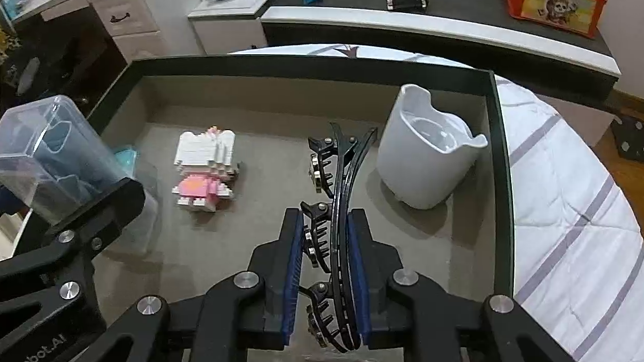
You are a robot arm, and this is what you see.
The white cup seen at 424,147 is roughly 0.051 m across.
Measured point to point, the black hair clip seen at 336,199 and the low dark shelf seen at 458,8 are 0.963 m apart.
